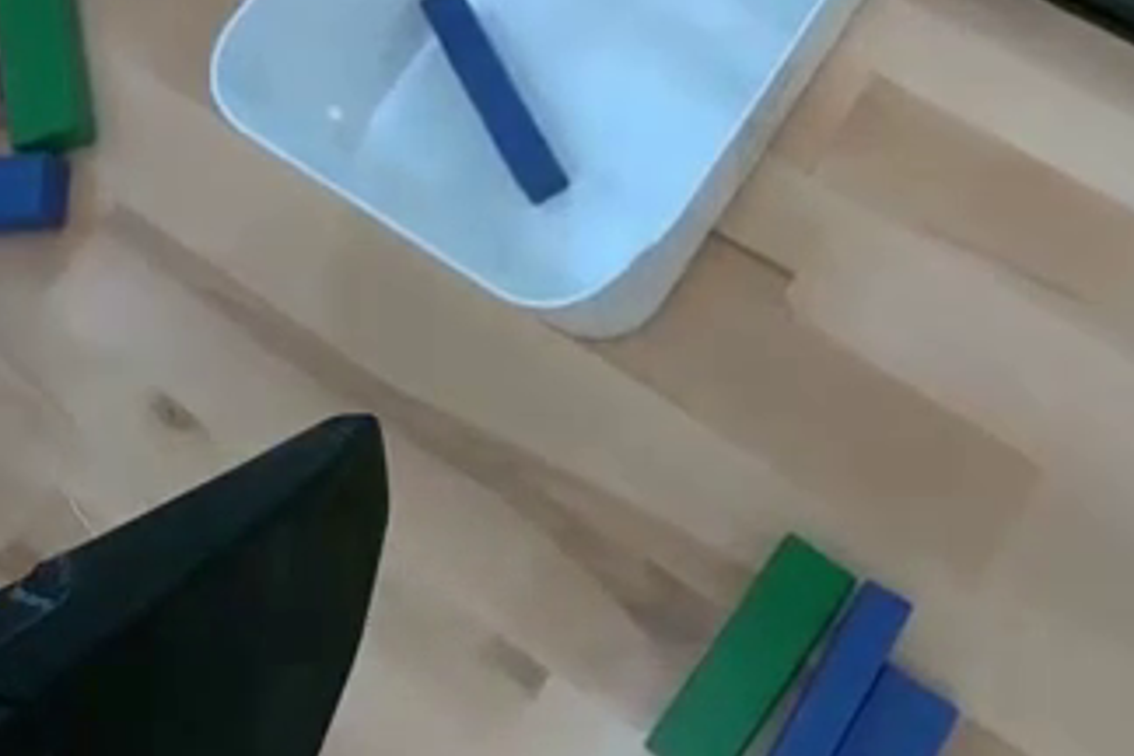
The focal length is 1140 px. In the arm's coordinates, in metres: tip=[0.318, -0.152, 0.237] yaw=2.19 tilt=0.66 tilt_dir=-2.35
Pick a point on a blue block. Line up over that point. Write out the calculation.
Blue block: at (866, 635)
Going straight down, the gripper lands at: (855, 573)
Gap right in the picture ≈ 0.002 m
Gap up in the picture ≈ -0.018 m
Picture right, in the arm's axes = (cos(yaw), sin(yaw)) = (cos(2.19), sin(2.19)) = (-0.580, 0.814)
Picture up, in the arm's axes = (-sin(yaw), cos(yaw)) = (-0.814, -0.580)
Move = gap right × picture right + gap up × picture up = 0.002 × (-0.580, 0.814) + (-0.018) × (-0.814, -0.580) = (0.013, 0.012) m
New position = tip + move = (0.318, -0.152) + (0.013, 0.012) = (0.331, -0.140) m
Length of the move = √(0.013² + 0.012²) = 0.018 m
Lined up to begin with (within 0.02 m)? 0.018 < 0.02, so yes
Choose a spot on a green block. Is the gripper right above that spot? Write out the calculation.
Green block: at (740, 677)
Going straight down, the gripper lands at: (855, 573)
Gap right in the picture ≈ -0.033 m
Gap up in the picture ≈ -0.029 m
Picture right, in the arm's axes = (cos(yaw), sin(yaw)) = (cos(2.19), sin(2.19)) = (-0.580, 0.814)
Picture up, in the arm's axes = (-sin(yaw), cos(yaw)) = (-0.814, -0.580)
Move = gap right × picture right + gap up × picture up = -0.033 × (-0.580, 0.814) + (-0.029) × (-0.814, -0.580) = (0.043, -0.010) m
New position = tip + move = (0.318, -0.152) + (0.043, -0.010) = (0.361, -0.162) m
Length of the move = √(0.043² + (-0.010)²) = 0.044 m
Lined up (within 0.02 m)? 0.044 ≥ 0.02, so no
